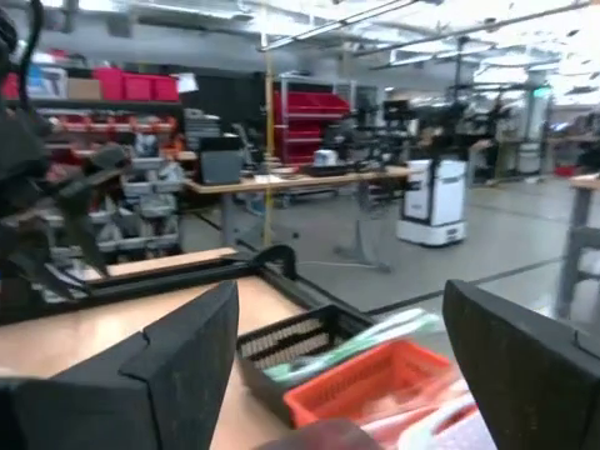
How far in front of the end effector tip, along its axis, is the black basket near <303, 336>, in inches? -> 11.9 inches
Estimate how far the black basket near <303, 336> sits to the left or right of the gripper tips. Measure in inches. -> left: 0.3 inches
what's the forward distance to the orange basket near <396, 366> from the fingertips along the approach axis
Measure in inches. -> 9.4 inches
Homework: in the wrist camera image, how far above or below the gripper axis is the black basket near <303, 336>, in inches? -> down: 9.1 inches
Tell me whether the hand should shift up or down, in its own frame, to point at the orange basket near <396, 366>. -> down
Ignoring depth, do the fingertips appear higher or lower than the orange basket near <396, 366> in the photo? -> higher
